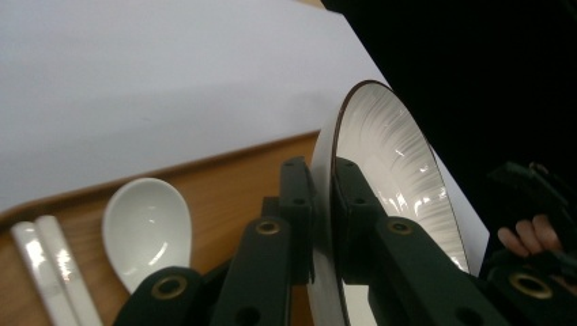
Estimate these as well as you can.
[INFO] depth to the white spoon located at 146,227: 15.3 centimeters
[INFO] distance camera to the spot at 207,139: 23.0 centimeters
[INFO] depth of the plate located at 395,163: 20.7 centimeters
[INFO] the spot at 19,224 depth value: 12.9 centimeters
